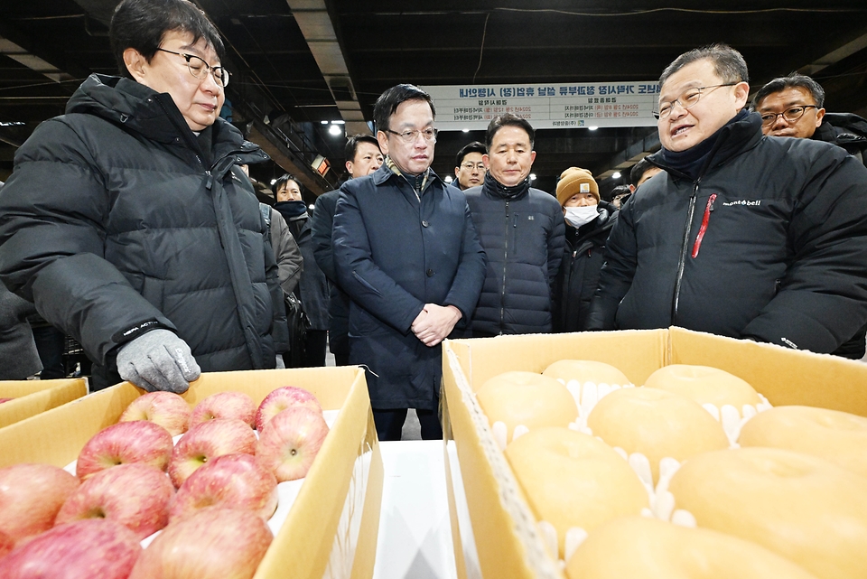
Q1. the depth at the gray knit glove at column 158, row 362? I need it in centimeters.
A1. 66.0 cm

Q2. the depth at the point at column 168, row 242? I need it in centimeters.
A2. 81.7 cm

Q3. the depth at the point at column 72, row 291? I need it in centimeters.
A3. 69.2 cm

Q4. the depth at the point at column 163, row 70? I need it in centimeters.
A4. 85.5 cm

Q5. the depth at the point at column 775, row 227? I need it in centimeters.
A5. 90.9 cm

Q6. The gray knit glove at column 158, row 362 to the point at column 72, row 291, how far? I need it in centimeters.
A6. 18.5 cm

